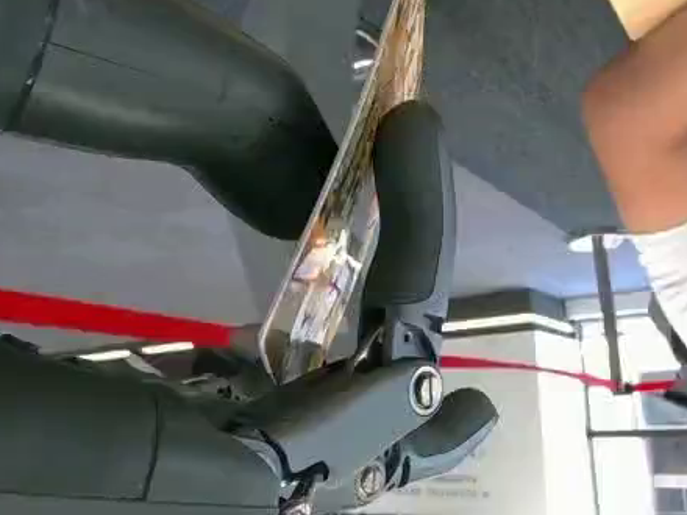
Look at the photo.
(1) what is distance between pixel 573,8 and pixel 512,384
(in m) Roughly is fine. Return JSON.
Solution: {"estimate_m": 4.2}
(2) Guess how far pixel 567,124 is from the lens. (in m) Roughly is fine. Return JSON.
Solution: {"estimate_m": 2.5}
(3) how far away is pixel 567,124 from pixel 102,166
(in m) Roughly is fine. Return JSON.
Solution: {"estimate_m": 1.9}
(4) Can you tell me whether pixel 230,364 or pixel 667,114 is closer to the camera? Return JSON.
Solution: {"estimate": "pixel 667,114"}
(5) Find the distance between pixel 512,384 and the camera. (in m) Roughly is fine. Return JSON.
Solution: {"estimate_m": 5.6}
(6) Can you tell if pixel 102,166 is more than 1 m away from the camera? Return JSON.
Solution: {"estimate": true}
